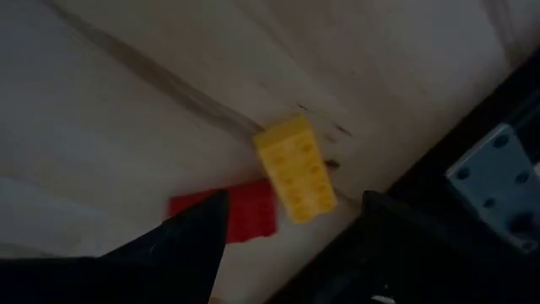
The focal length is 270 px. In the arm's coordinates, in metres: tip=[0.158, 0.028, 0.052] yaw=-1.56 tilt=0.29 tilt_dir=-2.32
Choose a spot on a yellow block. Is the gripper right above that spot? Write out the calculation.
Yellow block: at (295, 169)
Going straight down, the gripper lands at: (272, 137)
Gap right in the picture ≈ 0.013 m
Gap up in the picture ≈ -0.019 m
Picture right, in the arm's axes = (cos(yaw), sin(yaw)) = (cos(-1.56), sin(-1.56)) = (0.011, -1.000)
Picture up, in the arm's axes = (-sin(yaw), cos(yaw)) = (1.000, 0.011)
Move = gap right × picture right + gap up × picture up = 0.013 × (0.011, -1.000) + (-0.019) × (1.000, 0.011) = (-0.019, -0.013) m
New position = tip + move = (0.158, 0.028) + (-0.019, -0.013) = (0.139, 0.015) m
Distance to move = √((-0.019)² + (-0.013)²) = 0.023 m
Lined up (within 0.02 m)? 0.023 ≥ 0.02, so no
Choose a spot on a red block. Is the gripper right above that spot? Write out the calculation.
Red block: at (251, 212)
Going straight down, the gripper lands at: (272, 137)
Gap right in the picture ≈ -0.015 m
Gap up in the picture ≈ -0.048 m
Picture right, in the arm's axes = (cos(yaw), sin(yaw)) = (cos(-1.56), sin(-1.56)) = (0.011, -1.000)
Picture up, in the arm's axes = (-sin(yaw), cos(yaw)) = (1.000, 0.011)
Move = gap right × picture right + gap up × picture up = -0.015 × (0.011, -1.000) + (-0.048) × (1.000, 0.011) = (-0.048, 0.014) m
New position = tip + move = (0.158, 0.028) + (-0.048, 0.014) = (0.110, 0.042) m
Distance to move = √((-0.048)² + 0.014²) = 0.050 m
Lined up (within 0.02 m)? 0.050 ≥ 0.02, so no
